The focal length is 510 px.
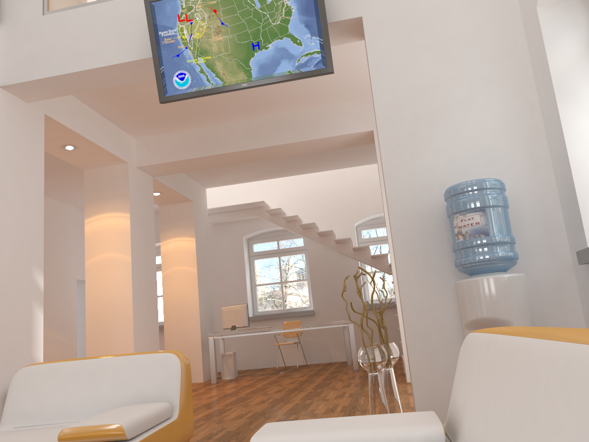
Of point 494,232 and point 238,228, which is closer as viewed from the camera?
point 494,232

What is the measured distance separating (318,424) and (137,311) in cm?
524

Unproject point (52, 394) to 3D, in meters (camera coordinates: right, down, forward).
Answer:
(-1.21, 0.87, 2.55)

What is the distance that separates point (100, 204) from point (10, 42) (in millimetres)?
2474

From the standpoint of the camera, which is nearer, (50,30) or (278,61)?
(278,61)

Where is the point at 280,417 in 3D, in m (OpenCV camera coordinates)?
(-0.11, 1.62, 4.22)

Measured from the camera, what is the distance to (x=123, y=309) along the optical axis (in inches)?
246

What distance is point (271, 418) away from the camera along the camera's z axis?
4231 mm

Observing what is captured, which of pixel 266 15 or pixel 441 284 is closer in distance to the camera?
pixel 441 284

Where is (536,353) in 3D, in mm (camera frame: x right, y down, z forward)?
(415, 228, 876)

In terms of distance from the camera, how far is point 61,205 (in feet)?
31.0

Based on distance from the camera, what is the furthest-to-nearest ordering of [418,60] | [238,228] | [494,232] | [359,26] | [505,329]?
[238,228] → [359,26] → [418,60] → [494,232] → [505,329]

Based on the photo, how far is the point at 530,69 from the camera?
3598 mm

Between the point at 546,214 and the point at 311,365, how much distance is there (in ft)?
22.0

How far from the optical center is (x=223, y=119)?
21.4ft

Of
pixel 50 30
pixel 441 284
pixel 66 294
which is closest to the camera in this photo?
pixel 441 284

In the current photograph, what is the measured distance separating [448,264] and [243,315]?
526 cm

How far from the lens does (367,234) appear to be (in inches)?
477

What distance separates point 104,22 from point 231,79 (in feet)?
4.43

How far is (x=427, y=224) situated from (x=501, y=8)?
1.69 meters

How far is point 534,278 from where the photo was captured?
334 cm

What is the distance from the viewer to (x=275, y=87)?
19.0 feet

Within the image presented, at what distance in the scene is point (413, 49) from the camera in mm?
3789
